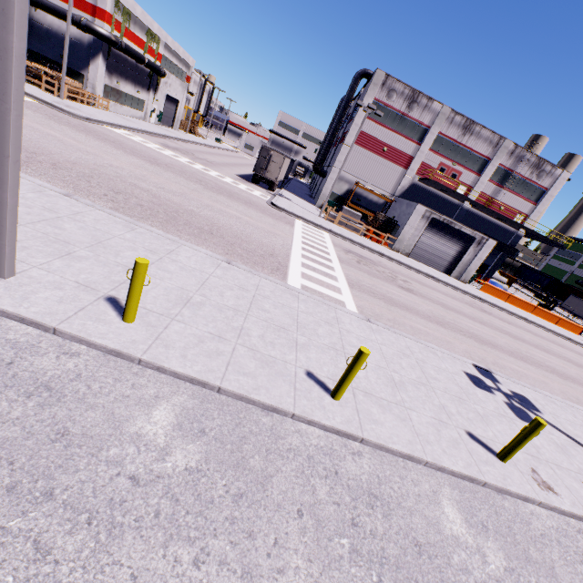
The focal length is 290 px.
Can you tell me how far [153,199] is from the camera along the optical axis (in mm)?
12469

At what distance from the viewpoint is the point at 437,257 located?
29.7m

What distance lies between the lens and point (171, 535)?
2936 mm

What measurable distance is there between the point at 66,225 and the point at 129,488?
6572 mm

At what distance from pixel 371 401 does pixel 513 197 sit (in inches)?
1567

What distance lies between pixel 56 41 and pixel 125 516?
4383cm

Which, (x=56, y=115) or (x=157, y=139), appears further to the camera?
(x=157, y=139)

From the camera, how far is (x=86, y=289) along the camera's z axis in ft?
17.6

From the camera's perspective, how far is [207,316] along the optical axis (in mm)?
6203

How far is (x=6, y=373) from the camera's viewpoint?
143 inches

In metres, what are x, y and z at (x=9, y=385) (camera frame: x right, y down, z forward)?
(-3.41, 1.14, 3.52)

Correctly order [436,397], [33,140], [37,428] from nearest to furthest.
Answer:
[37,428], [436,397], [33,140]

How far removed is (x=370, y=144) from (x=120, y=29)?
29154 millimetres

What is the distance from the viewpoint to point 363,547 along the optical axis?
11.8ft

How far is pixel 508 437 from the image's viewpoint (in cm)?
702

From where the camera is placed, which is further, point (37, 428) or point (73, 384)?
point (73, 384)

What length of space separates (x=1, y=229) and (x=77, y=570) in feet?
15.2

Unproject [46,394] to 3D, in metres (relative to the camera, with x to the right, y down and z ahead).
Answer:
(-3.04, 1.28, 3.61)

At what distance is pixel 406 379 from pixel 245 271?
5.50 meters

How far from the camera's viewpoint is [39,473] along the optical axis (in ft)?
9.61

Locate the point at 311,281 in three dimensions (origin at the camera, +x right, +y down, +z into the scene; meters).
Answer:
(0.83, -0.43, 11.84)

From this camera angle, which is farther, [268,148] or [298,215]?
[268,148]

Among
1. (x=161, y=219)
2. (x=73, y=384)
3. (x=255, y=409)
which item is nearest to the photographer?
(x=73, y=384)
